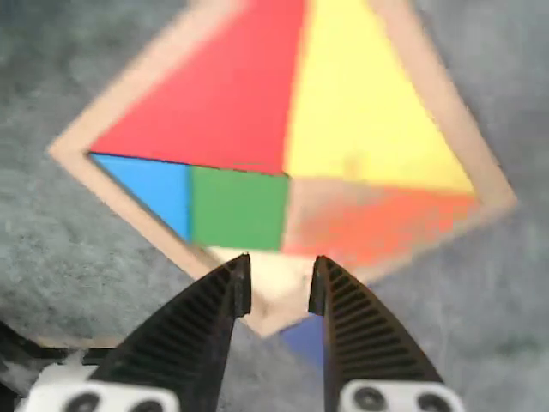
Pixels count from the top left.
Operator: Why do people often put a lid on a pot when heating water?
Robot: A lid keeps the heat in, so the water boils faster.
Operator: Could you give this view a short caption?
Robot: A robot gripper hovers over a colourful wooden tangram puzzle.
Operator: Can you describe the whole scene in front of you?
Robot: A wooden puzzle tray holding brightly coloured flat pieces sits on a mottled grey surface. My two dark gripper fingers reach in from the bottom of the view, close to the tray's lower corner. Part of the tray is still unfilled, and a dark blue piece is partly visible beyond its edge.
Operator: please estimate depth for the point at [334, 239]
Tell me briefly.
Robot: Depth: 15.9 cm.
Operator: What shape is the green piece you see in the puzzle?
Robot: The green piece is a square.
